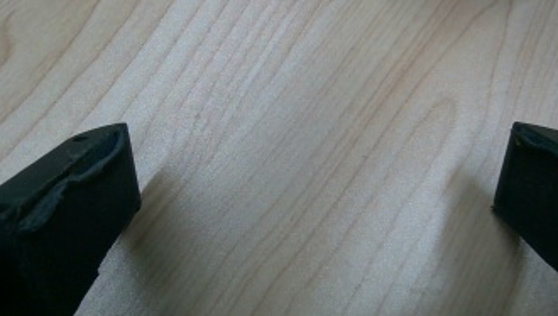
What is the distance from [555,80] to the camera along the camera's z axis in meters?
0.108

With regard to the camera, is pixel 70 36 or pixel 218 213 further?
pixel 70 36

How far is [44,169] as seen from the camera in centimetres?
6.6

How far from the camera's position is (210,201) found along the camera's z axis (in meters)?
0.097

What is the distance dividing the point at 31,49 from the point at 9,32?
11 millimetres

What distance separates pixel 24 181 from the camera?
0.063 meters

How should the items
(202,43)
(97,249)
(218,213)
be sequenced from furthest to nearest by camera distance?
(202,43), (218,213), (97,249)

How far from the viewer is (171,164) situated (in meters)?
0.101

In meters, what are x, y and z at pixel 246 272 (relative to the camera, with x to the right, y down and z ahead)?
(-0.008, 0.028, 0.090)

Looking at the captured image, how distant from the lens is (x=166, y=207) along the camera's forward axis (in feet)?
0.318

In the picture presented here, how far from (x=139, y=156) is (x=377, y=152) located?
0.066m

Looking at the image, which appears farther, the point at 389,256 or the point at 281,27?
the point at 281,27

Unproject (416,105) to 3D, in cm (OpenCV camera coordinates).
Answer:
(4.1, -1.5, 10.6)

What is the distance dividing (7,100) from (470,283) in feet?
0.450

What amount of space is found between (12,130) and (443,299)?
0.407 ft

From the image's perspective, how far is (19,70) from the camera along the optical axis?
0.114 m

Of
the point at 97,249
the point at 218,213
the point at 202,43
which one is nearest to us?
the point at 97,249

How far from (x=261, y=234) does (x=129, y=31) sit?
7.9 cm

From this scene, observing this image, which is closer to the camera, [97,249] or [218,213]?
[97,249]

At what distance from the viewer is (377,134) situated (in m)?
0.103

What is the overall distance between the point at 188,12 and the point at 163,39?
0.013 metres

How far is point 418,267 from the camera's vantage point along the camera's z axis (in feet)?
0.294

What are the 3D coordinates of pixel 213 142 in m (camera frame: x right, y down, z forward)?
(-0.018, -0.004, 0.103)
